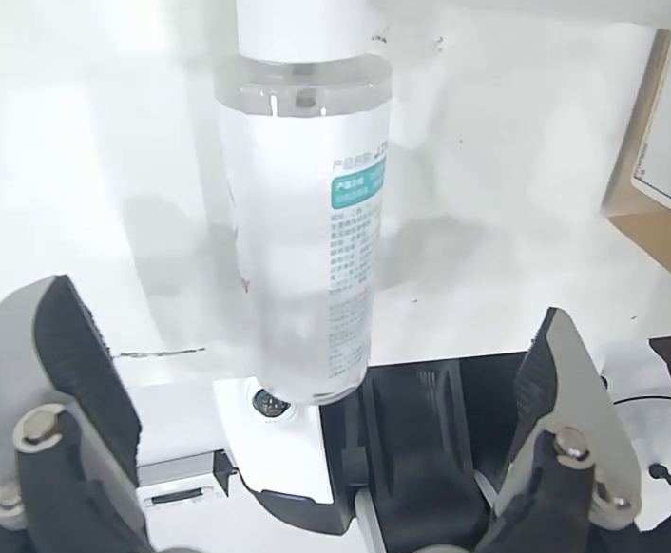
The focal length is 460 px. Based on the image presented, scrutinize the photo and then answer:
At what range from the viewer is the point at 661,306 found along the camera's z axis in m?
0.194

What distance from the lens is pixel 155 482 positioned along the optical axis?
3.814 ft

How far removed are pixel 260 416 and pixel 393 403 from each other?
0.225 metres

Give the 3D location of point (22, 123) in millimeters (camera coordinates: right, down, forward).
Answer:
(-83, -40, 115)

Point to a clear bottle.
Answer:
(305,200)

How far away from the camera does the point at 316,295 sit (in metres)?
0.115

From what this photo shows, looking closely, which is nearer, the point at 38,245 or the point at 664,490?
the point at 38,245

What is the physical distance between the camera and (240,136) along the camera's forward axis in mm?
95

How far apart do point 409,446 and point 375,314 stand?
617mm

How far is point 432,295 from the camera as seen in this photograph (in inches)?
6.79

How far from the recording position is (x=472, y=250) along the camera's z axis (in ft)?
0.533

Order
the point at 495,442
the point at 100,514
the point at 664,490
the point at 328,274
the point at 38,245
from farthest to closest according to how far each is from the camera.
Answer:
the point at 664,490
the point at 495,442
the point at 38,245
the point at 328,274
the point at 100,514

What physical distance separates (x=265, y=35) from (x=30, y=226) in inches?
3.75

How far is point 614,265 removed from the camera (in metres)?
0.176

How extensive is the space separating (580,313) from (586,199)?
5.5 cm

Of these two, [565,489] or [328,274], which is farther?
[328,274]

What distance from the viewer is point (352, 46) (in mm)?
91

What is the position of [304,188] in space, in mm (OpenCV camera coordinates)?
(-7, -19, 98)
